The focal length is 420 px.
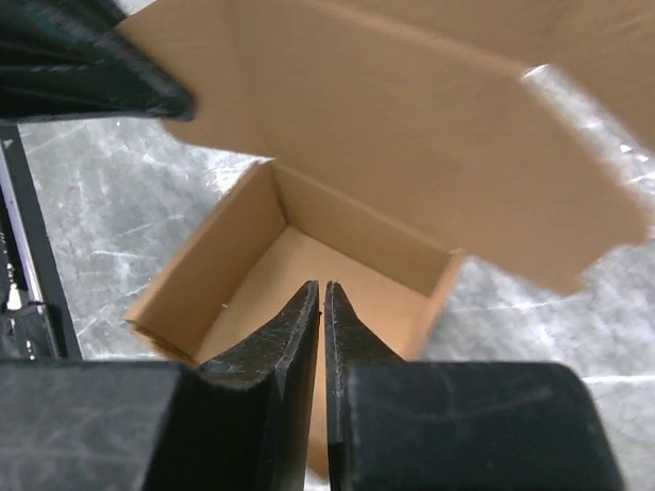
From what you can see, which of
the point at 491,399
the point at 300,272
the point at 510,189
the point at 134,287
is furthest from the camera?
the point at 134,287

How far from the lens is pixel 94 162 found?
313 mm

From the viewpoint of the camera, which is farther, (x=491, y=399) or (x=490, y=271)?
(x=490, y=271)

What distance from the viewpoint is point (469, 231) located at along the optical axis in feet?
0.55

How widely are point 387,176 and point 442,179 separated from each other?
0.084 ft

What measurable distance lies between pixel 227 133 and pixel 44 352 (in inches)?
8.55

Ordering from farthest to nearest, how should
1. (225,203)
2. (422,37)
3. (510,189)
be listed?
(225,203)
(510,189)
(422,37)

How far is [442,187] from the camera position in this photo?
154mm

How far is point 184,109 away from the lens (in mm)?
176

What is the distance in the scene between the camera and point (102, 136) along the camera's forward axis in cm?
31.5

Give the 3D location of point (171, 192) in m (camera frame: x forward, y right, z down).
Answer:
(0.292, -0.109, -0.037)

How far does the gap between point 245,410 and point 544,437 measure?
3.1cm

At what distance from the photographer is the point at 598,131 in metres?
0.24

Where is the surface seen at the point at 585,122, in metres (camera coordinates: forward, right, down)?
(0.240, 0.152, -0.072)

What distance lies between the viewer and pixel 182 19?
0.14 meters

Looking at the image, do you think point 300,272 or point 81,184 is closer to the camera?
point 300,272

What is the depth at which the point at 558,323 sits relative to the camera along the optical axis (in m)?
0.22

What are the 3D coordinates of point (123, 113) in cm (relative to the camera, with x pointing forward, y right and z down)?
(17.2, -8.4, -5.5)

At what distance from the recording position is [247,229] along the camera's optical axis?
0.23 metres

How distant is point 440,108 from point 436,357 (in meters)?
0.15

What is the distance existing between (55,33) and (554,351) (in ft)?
0.86

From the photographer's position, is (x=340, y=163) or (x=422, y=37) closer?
(x=422, y=37)

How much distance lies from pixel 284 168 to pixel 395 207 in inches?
2.48
